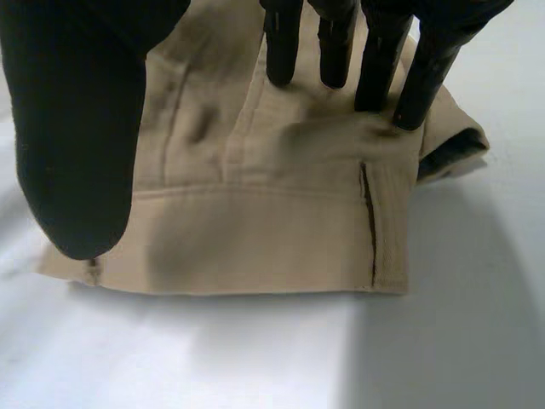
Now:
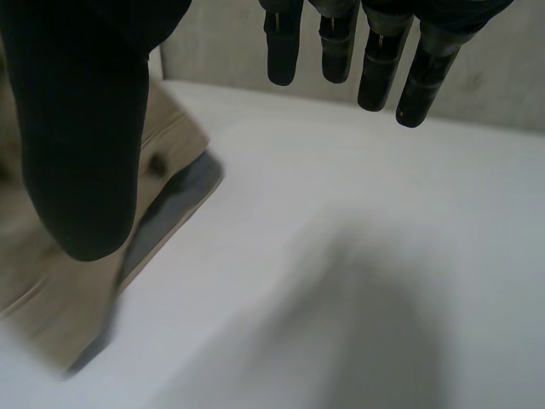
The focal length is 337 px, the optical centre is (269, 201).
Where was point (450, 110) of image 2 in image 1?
out of view
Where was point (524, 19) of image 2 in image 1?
out of view
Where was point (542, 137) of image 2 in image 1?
out of view
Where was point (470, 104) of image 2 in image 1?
out of view
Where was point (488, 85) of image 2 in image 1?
out of view
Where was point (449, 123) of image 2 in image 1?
out of view
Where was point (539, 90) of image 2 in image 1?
out of view
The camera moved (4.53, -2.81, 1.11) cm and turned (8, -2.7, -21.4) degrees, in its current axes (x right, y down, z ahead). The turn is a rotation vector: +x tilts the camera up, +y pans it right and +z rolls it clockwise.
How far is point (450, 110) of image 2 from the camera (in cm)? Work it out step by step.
Match in image 1: out of view, so can't triangulate
Estimated depth ~ 62.0 cm
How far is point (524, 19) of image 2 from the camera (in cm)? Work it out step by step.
Match in image 1: out of view, so can't triangulate
Estimated depth ~ 51.8 cm
